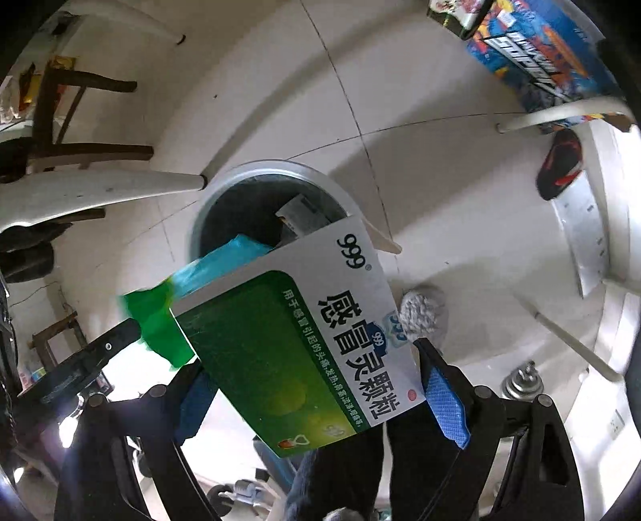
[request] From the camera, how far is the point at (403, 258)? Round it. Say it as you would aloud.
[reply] Fifty centimetres.
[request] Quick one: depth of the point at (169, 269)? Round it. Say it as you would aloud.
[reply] Sixty-six centimetres.
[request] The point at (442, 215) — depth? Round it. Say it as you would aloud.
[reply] Forty-six centimetres.
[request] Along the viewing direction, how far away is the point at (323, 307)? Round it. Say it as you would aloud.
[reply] Eight centimetres.
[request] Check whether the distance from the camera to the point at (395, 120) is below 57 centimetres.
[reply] Yes.
